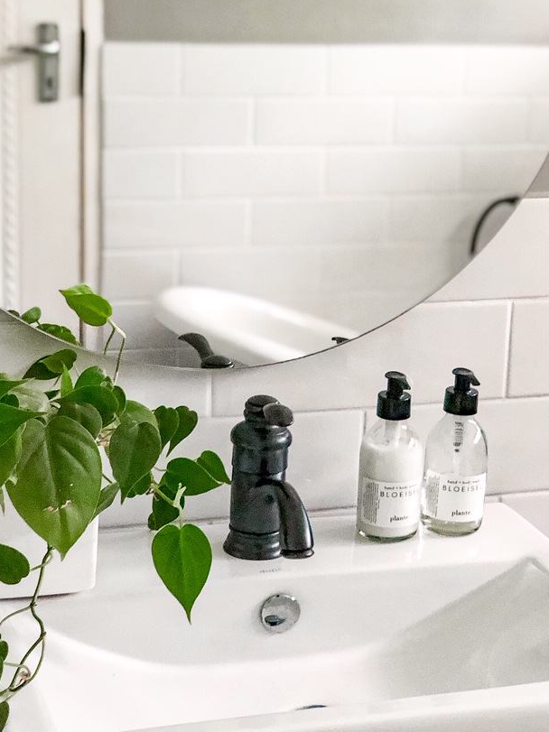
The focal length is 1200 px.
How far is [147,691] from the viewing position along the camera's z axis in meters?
1.07

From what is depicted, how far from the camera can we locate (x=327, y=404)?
123cm

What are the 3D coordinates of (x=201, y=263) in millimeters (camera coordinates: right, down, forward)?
(-68, -96, 1130)

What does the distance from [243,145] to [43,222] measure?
0.64 ft

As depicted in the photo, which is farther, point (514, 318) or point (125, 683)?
point (514, 318)

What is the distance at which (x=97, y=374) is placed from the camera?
91 cm

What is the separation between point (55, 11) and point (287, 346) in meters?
0.38

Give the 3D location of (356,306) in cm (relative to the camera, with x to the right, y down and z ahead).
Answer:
(8, -6, 119)

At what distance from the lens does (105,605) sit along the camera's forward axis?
41.8 inches

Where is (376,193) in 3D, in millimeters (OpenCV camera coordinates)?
(99, -168, 1170)

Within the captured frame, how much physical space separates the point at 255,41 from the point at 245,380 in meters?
0.33

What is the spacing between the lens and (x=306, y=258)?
45.7 inches

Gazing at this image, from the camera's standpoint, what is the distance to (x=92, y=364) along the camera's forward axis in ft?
3.76

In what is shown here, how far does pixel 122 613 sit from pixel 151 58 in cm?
49

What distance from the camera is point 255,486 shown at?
44.4 inches

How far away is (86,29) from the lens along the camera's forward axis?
105cm

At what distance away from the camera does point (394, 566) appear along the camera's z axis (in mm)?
1135

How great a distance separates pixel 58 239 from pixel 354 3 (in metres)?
0.35

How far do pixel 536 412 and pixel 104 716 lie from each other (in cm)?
57
